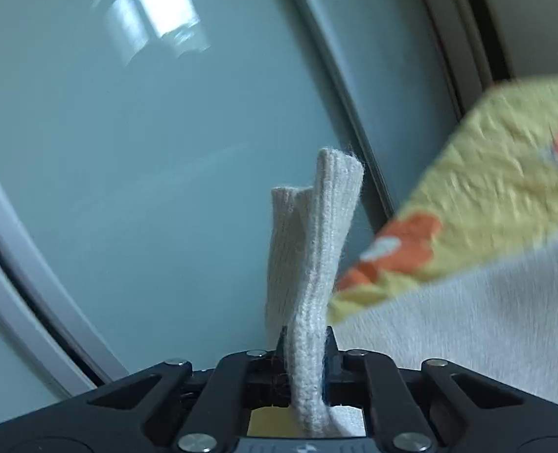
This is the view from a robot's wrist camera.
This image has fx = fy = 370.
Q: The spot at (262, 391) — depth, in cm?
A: 8.9 cm from the camera.
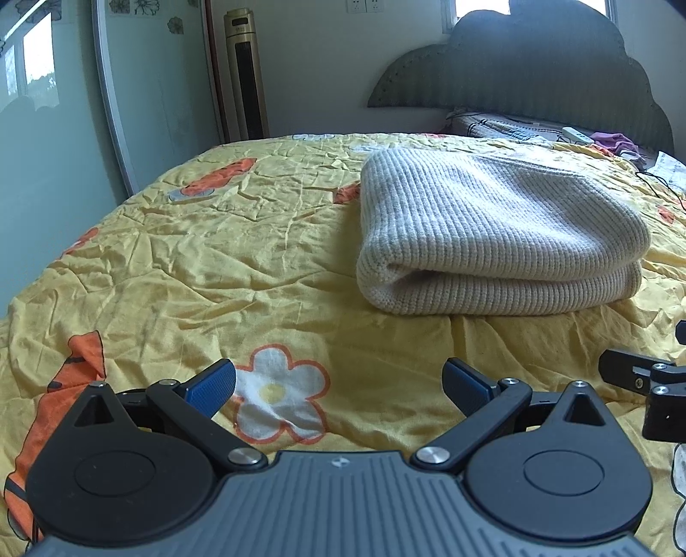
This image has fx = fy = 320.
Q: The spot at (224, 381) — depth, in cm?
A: 12.3 cm from the camera.
